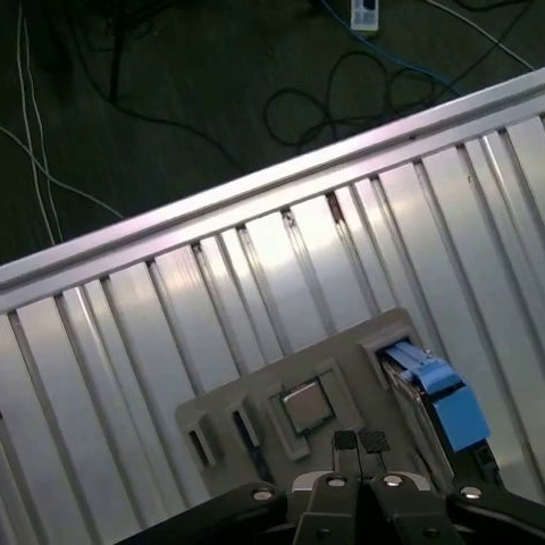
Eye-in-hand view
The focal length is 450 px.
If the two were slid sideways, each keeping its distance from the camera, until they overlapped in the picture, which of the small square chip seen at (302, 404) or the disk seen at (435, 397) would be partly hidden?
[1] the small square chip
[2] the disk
[1] the small square chip
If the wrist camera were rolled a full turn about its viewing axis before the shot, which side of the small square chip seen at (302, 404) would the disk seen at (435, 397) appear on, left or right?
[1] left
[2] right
[2] right
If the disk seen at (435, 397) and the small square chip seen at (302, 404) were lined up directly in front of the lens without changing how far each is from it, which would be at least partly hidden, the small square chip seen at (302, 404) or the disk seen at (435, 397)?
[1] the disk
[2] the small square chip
[2] the small square chip
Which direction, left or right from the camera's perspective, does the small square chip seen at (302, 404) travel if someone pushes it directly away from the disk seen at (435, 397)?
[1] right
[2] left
[2] left
